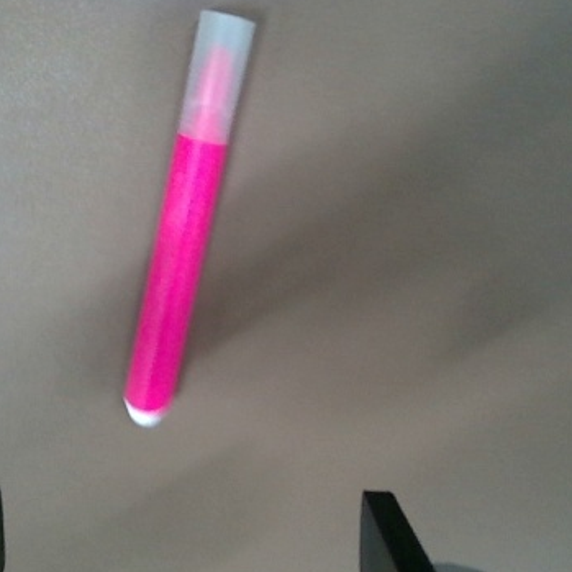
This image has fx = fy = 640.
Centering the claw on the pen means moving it 0.3 centimeters left and 5.9 centimeters up.
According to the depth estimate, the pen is 20.4 centimeters from the camera.
